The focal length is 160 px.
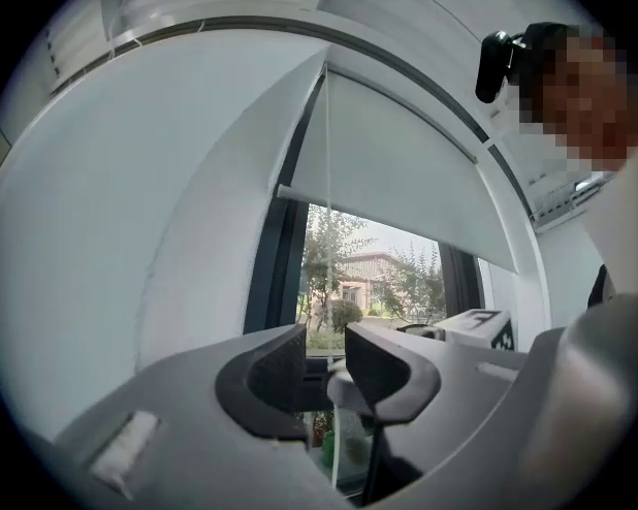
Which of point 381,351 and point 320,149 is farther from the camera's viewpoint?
point 320,149

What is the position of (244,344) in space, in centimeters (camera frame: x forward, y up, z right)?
(7.3, -4.8, -4.0)

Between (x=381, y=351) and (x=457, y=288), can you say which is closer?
(x=381, y=351)

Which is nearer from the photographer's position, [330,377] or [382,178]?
[330,377]

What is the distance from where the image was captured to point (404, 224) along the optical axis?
0.332 m

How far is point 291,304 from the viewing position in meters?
0.292

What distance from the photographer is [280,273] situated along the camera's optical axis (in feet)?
0.993

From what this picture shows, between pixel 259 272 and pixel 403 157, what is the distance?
20.98 inches

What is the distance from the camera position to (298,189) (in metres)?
0.275

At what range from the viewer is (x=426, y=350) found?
63mm

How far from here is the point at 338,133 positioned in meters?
0.361

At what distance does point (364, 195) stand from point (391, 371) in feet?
1.059

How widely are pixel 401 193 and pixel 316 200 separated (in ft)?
0.782

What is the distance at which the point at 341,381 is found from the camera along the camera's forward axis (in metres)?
0.094

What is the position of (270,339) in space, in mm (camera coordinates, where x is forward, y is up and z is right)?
(83, -49, -28)

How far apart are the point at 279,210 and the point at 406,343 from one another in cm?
29.5

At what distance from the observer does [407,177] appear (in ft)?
1.279
